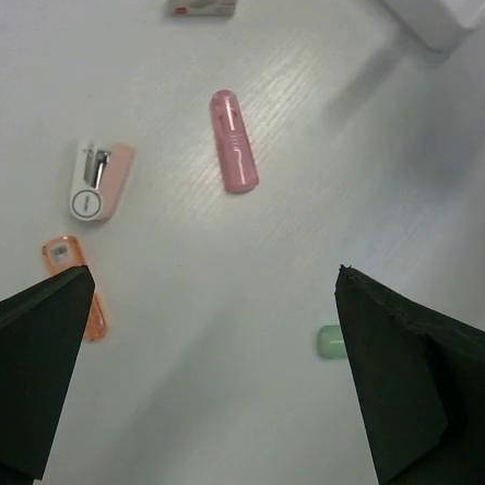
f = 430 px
### If the green stub @ (330,341) were moved to the opposite side of the gripper, would it then be to the left of the gripper from the camera's view?
yes

### After rotating this photo by 360 degrees, is the pink stub @ (235,155) to the right or left of the green stub @ (330,341)?
left

### In a left-to-right scan of the image, is the orange stub @ (64,252) met before or after the midpoint?
before

### Which edge of the orange stub @ (64,252), right or left as the camera sees it, should a person grab to hold it at the end farthest from the gripper?
left

